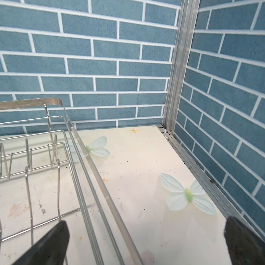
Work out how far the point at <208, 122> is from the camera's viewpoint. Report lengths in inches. Somewhere near 14.9 inches.
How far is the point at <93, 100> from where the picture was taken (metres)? The point at <93, 100> sits about 0.463 metres away.
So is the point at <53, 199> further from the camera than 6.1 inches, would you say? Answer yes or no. Yes.
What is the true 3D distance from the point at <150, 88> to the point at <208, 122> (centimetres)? My estimate is 20.3 centimetres.
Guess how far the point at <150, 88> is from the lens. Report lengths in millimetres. I'd estimate 491 millimetres.
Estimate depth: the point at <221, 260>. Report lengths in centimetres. 19.8 centimetres.
